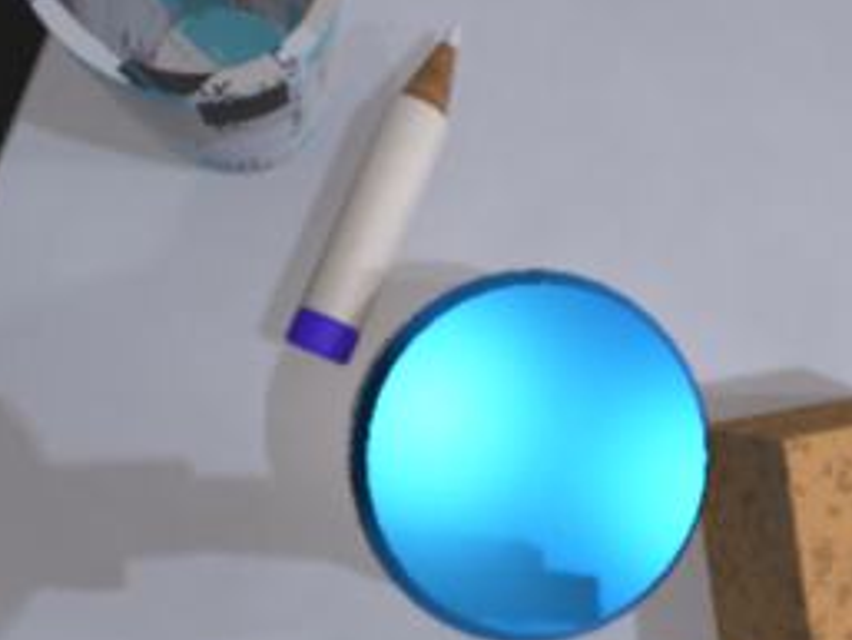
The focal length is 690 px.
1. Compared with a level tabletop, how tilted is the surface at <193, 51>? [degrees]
0
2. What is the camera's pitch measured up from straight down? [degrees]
9
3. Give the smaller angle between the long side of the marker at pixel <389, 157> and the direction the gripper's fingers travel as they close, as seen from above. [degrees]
67
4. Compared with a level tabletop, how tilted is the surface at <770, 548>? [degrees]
90
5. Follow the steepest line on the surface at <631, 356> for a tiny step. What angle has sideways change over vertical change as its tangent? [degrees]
90
